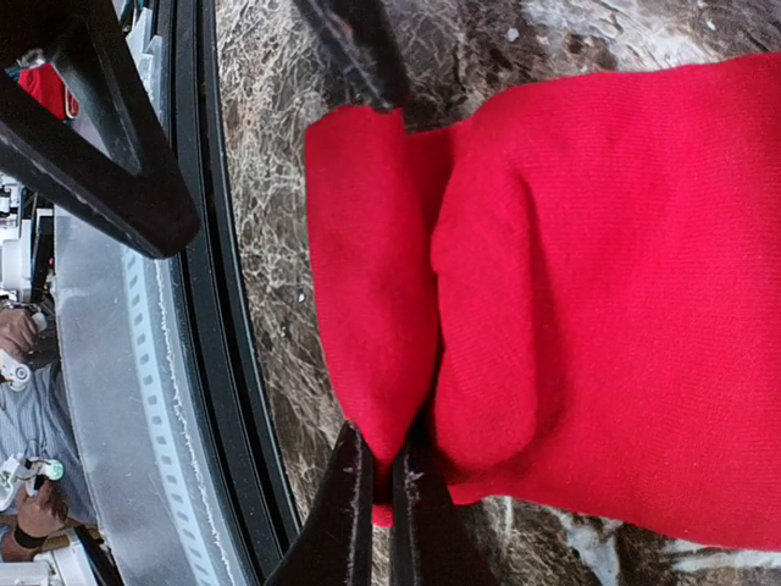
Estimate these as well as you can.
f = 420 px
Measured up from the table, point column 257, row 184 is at 0 centimetres.
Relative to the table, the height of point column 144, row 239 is 5 centimetres.
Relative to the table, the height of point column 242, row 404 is 0 centimetres.
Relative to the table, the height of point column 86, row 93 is 6 centimetres.
